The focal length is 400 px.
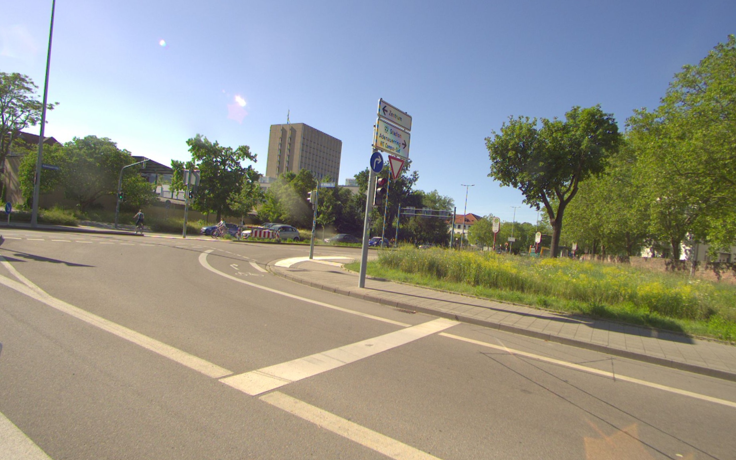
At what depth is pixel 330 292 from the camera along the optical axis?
36.1 feet

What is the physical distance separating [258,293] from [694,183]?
35.9m

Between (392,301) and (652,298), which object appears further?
(652,298)

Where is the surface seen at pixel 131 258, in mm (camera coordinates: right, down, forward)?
(-7603, 878, 12814)

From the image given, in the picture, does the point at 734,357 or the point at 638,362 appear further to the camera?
the point at 734,357

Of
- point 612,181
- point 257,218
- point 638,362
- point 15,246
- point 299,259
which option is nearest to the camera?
point 638,362

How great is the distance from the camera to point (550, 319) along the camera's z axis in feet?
31.5

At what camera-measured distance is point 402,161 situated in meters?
12.2

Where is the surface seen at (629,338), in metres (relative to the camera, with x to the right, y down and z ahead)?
(5.53, 2.21, 8.21)

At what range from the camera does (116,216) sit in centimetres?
4265

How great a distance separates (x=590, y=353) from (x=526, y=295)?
490cm

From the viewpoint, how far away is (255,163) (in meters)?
55.8

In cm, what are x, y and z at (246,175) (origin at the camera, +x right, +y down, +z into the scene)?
(-1614, -701, 5313)

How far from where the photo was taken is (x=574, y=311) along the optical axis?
10.4m

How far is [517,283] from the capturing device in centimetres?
1280

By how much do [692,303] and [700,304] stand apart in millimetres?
225

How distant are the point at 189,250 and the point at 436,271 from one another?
10.3 m

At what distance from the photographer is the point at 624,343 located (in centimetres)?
781

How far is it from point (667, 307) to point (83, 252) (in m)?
17.4

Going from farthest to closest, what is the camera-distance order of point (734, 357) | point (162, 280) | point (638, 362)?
point (162, 280) → point (734, 357) → point (638, 362)

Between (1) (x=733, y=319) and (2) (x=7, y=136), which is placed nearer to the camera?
(1) (x=733, y=319)

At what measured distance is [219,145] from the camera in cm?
5178

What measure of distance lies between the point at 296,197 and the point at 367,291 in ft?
192
